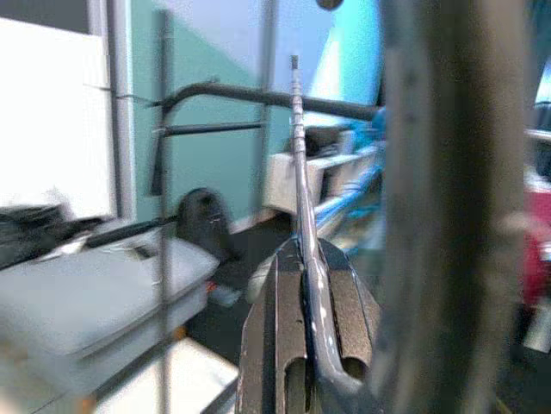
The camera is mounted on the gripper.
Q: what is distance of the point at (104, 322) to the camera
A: Approximately 874 millimeters.
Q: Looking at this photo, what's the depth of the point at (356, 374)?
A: Roughly 68 millimeters.
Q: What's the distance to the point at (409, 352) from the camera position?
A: It's roughly 69 millimeters from the lens.
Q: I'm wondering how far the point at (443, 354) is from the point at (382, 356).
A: ~13 millimeters
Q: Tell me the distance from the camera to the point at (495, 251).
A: It's about 61 millimeters away.
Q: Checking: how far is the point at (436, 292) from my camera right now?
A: 64 millimeters.
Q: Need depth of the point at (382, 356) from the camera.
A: 75 millimeters or so.
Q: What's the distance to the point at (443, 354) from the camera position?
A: I'd say 66 millimeters.
